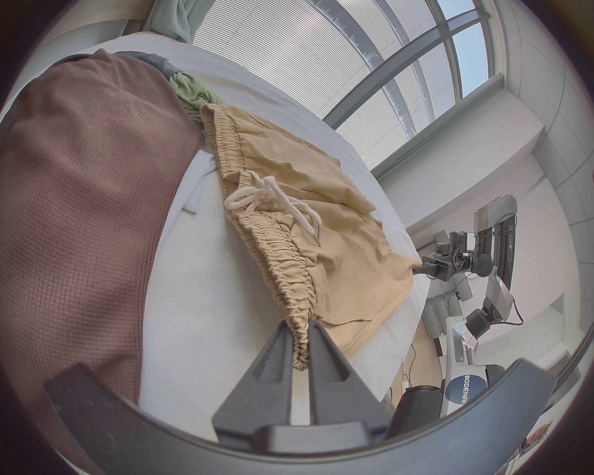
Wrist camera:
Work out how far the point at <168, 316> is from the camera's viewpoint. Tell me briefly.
It's about 8.1 centimetres away.
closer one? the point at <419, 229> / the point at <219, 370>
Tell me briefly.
The point at <219, 370> sits closer.
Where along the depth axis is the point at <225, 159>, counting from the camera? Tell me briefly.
That's 16.2 centimetres.
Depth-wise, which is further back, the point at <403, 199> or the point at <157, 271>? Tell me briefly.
That would be the point at <403, 199>.
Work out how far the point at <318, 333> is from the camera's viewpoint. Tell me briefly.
Around 7.2 centimetres.
